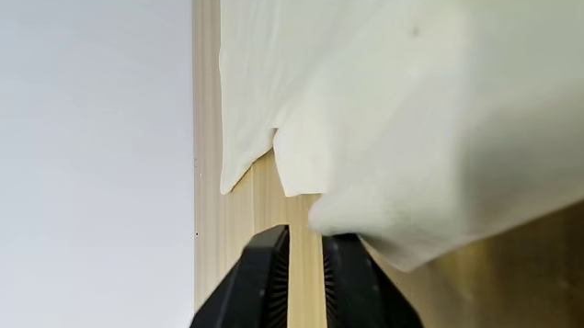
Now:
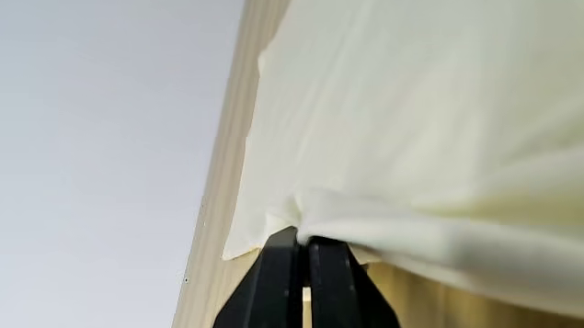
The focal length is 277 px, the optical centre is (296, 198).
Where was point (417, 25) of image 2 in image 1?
out of view
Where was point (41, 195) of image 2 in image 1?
[11, 167]
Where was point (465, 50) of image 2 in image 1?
out of view
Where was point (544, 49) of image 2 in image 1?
out of view
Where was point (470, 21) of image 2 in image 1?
out of view
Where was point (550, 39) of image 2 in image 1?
out of view
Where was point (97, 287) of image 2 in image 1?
[98, 248]
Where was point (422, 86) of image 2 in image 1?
out of view
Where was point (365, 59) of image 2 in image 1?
out of view
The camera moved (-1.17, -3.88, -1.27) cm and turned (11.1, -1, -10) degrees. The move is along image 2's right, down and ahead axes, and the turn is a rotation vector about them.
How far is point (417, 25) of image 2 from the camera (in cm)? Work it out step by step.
Same point in image 1: out of view, so can't triangulate
Depth by eye ≈ 15.2 cm
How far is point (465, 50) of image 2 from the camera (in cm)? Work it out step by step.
Same point in image 1: out of view, so can't triangulate
Depth by eye ≈ 12.5 cm
